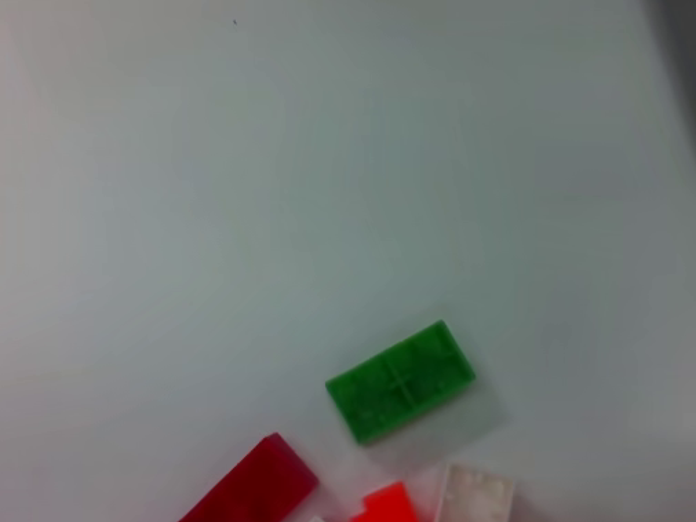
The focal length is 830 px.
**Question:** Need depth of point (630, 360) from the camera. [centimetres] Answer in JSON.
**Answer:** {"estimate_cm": 20.5}

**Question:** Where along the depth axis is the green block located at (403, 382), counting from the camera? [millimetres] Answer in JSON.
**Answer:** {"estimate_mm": 197}

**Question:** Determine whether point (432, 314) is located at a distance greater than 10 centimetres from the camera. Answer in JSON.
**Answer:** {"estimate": true}

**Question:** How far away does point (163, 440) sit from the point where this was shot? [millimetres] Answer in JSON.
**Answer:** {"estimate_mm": 196}

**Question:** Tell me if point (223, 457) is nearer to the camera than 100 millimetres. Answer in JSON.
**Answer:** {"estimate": false}

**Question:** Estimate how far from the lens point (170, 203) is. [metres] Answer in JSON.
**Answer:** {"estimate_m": 0.213}

